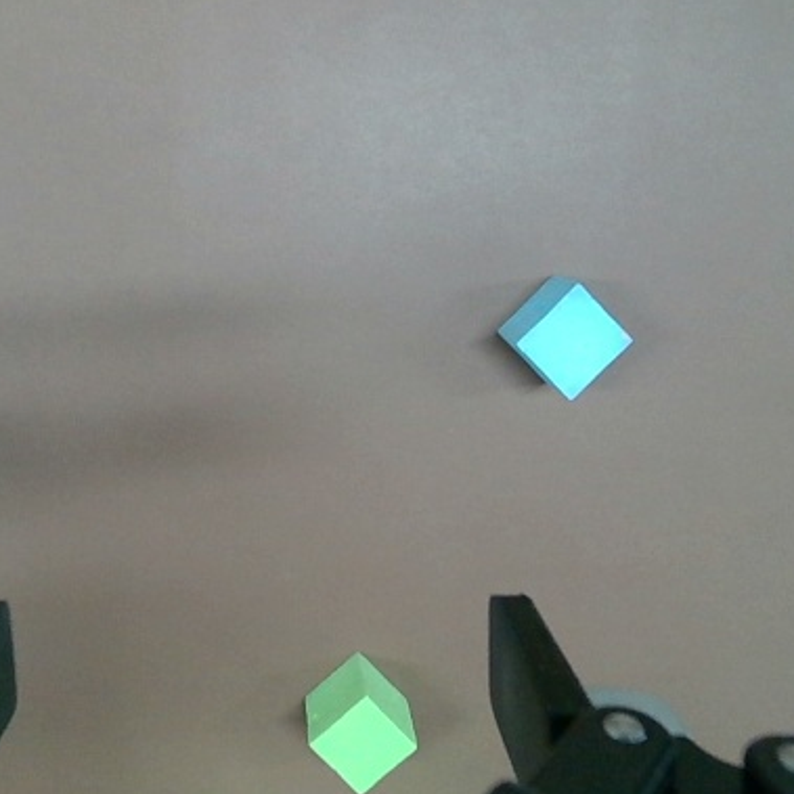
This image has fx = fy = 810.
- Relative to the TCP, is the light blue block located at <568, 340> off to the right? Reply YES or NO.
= YES.
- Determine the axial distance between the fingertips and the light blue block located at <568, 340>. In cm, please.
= 39.9
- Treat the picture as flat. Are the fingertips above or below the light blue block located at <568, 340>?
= Below.
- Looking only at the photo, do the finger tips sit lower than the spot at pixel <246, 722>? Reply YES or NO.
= NO.
